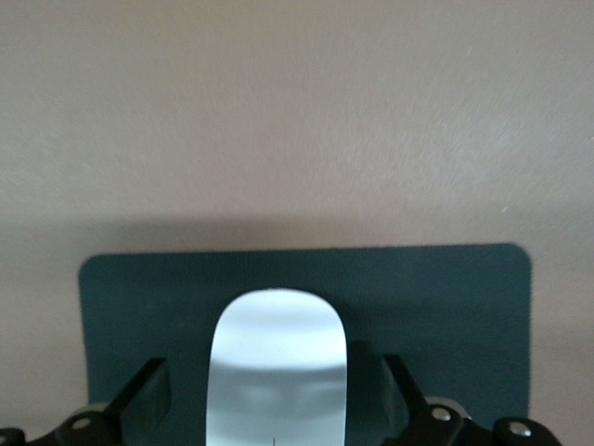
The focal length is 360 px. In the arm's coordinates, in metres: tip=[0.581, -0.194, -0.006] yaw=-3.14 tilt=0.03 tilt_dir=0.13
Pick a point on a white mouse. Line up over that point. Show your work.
White mouse: pixel (278, 358)
Going straight down, the gripper lands at: (277, 363)
Offset right in the picture ≈ 0.002 m
Offset up in the picture ≈ 0.008 m
Picture right, in the arm's axes = (cos(yaw), sin(yaw)) = (cos(-3.14), sin(-3.14)) = (-1.000, -0.002)
Picture up, in the arm's axes = (-sin(yaw), cos(yaw)) = (0.002, -1.000)
Move = offset right × picture right + offset up × picture up = 0.002 × (-1.000, -0.002) + 0.008 × (0.002, -1.000) = (-0.002, -0.008) m
Target = tip + move = (0.581, -0.194) + (-0.002, -0.008) = (0.579, -0.202) m
Distance to move = √((-0.002)² + (-0.008)²) = 0.008 m
Lined up before the move (within 0.02 m)? 0.008 < 0.02, so yes
